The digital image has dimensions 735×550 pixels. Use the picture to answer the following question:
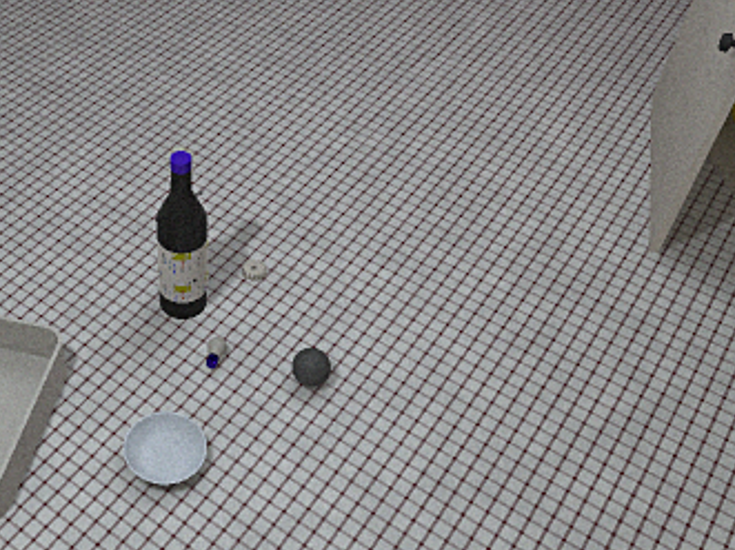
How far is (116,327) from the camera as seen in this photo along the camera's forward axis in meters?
1.42

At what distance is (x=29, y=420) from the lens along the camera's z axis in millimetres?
1208

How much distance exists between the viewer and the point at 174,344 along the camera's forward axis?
4.638ft

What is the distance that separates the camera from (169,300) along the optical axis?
1.42 metres

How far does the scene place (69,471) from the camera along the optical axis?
124.1 centimetres

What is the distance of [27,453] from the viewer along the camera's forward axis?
122.4cm

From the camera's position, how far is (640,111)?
1.96 m

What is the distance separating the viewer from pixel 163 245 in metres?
1.34
